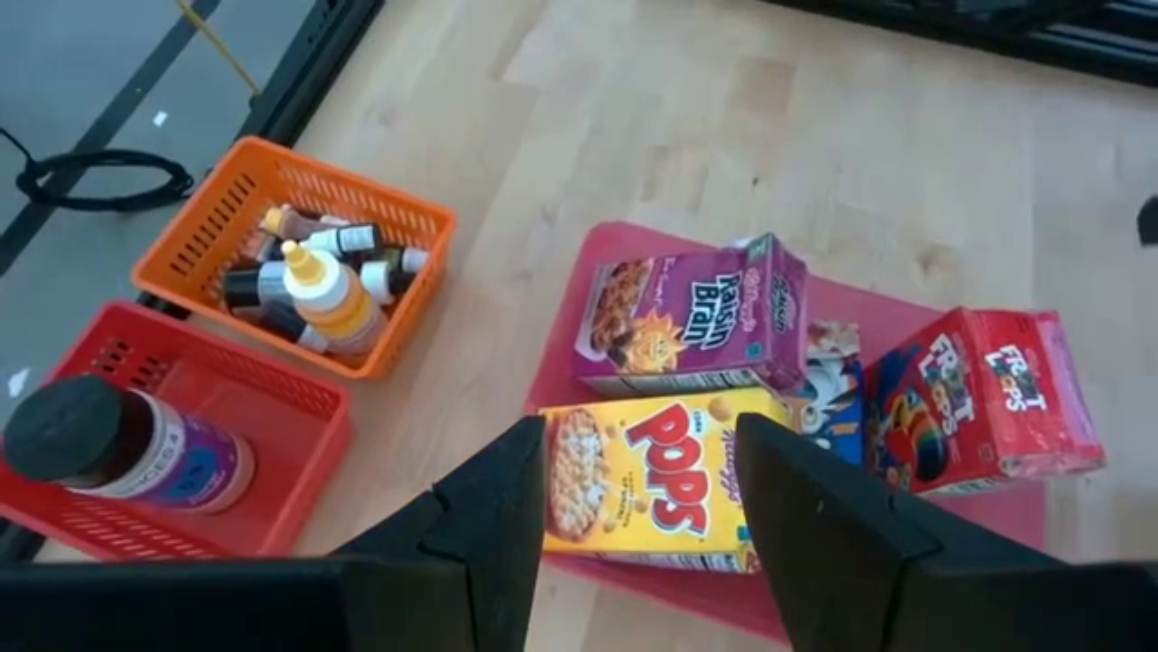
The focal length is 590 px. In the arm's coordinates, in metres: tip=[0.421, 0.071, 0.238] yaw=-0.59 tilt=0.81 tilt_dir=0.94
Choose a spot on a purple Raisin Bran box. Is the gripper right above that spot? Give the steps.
Purple Raisin Bran box: pixel (697, 317)
Spot straight below the gripper: (591, 547)
Error right in the image ~ 0.054 m
Error up in the image ~ 0.107 m
Image right, in the arm's axes = (cos(yaw), sin(yaw)) = (cos(-0.59), sin(-0.59)) = (0.831, -0.556)
Image up, in the arm's axes = (-sin(yaw), cos(yaw)) = (0.556, 0.831)
Move = error right * image right + error up * image up = 0.054 * (0.831, -0.556) + 0.107 * (0.556, 0.831) = (0.104, 0.059) m
Goal = tip + move = (0.421, 0.071) + (0.104, 0.059) = (0.525, 0.130) m
Length of the move = sqrt(0.104**2 + 0.059**2) = 0.120 m
Lined up (within 0.02 m)? 0.120 >= 0.02, so no
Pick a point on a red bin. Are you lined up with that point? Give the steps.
Red bin: pixel (272, 451)
Spot straight below the gripper: (591, 547)
Error right in the image ~ -0.183 m
Error up in the image ~ 0.056 m
Image right, in the arm's axes = (cos(yaw), sin(yaw)) = (cos(-0.59), sin(-0.59)) = (0.831, -0.556)
Image up, in the arm's axes = (-sin(yaw), cos(yaw)) = (0.556, 0.831)
Move = error right * image right + error up * image up = -0.183 * (0.831, -0.556) + 0.056 * (0.556, 0.831) = (-0.121, 0.148) m
Goal = tip + move = (0.421, 0.071) + (-0.121, 0.148) = (0.300, 0.219) m
Length of the move = sqrt((-0.121)**2 + 0.148**2) = 0.191 m
Lined up (within 0.02 m)? 0.191 >= 0.02, so no
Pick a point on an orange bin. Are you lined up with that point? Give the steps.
Orange bin: pixel (207, 229)
Spot straight below the gripper: (591, 547)
Error right in the image ~ -0.233 m
Error up in the image ~ 0.181 m
Image right, in the arm's axes = (cos(yaw), sin(yaw)) = (cos(-0.59), sin(-0.59)) = (0.831, -0.556)
Image up, in the arm's axes = (-sin(yaw), cos(yaw)) = (0.556, 0.831)
Move = error right * image right + error up * image up = -0.233 * (0.831, -0.556) + 0.181 * (0.556, 0.831) = (-0.093, 0.280) m
Goal = tip + move = (0.421, 0.071) + (-0.093, 0.280) = (0.328, 0.351) m
Length of the move = sqrt((-0.093)**2 + 0.280**2) = 0.295 m
Lined up (within 0.02 m)? 0.295 >= 0.02, so no
